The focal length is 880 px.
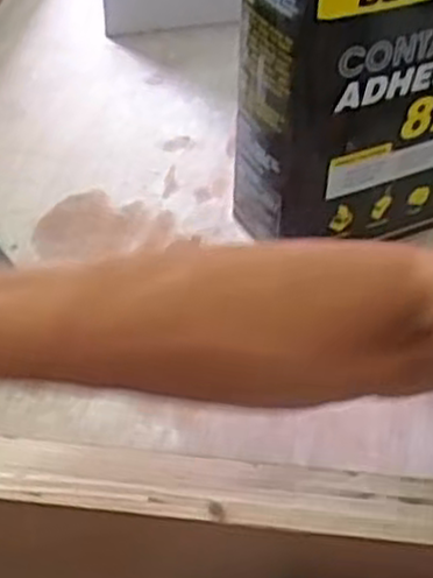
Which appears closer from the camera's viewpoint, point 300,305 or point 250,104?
point 300,305

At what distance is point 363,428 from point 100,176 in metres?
0.291

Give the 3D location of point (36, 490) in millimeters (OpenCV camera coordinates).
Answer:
(-82, 92, 406)

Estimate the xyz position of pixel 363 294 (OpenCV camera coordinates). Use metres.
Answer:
(0.061, 0.002, 0.360)

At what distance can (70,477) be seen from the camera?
0.411 meters

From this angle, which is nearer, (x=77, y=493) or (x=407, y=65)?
(x=77, y=493)

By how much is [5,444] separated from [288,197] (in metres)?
0.228

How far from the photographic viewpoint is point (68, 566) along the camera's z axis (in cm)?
43.8

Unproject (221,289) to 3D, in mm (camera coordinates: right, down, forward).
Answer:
(2, 0, 341)

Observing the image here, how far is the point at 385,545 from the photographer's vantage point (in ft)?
1.296

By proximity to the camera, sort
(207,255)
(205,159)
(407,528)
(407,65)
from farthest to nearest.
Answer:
1. (205,159)
2. (407,65)
3. (407,528)
4. (207,255)

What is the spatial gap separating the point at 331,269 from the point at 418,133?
0.220m

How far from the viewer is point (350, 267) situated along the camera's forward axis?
1.210 feet

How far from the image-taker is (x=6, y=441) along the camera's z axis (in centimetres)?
42.7

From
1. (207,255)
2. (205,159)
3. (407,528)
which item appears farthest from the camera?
(205,159)

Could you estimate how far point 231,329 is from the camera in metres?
0.337

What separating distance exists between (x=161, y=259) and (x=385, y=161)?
26.0cm

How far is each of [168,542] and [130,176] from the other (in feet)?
1.069

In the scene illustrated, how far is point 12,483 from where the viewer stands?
40.9 centimetres

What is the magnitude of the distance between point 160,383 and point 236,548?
0.106 m

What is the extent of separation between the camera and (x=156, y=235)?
603mm

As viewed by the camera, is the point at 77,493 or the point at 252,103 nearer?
the point at 77,493

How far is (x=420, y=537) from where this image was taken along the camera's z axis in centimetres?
39.5
